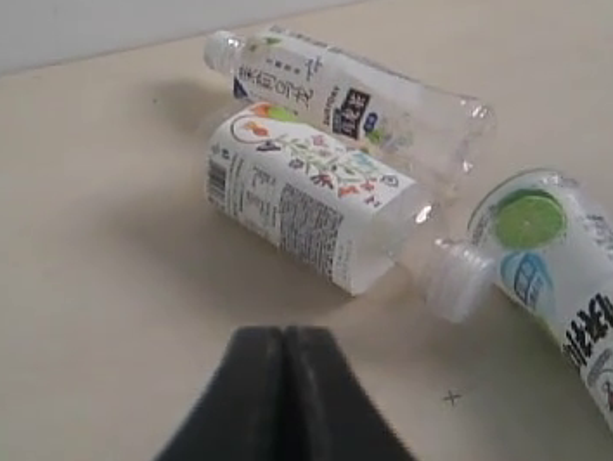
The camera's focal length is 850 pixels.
**Estimate how far from the lens the text-labelled bottle near [347, 103] is. Round it.**
53 cm.

**Please tell me whether the spot at pixel [68, 182] or the doodle-labelled bottle near [310, 198] is farther from the camera.**
The spot at pixel [68, 182].

**Depth to the spot at pixel [73, 408], please. Round it.**
41 cm.

**Determine the distance from the spot at pixel [303, 430] to the text-labelled bottle near [347, 103]. Round it.**
45 cm.

**What's the spatial distance between the spot at pixel [539, 376] and the doodle-labelled bottle near [310, 198]? Round it.**
15 cm.

**Between the spot at pixel [539, 376] and the spot at pixel [303, 430], which is further from where the shot was taken?**
The spot at pixel [539, 376].

**Depth of the spot at pixel [354, 129] from the viewer? Round it.**
53 cm.

**For the spot at pixel [4, 427] and the spot at pixel [239, 144], whose distance to the camera is larger?**
The spot at pixel [239, 144].

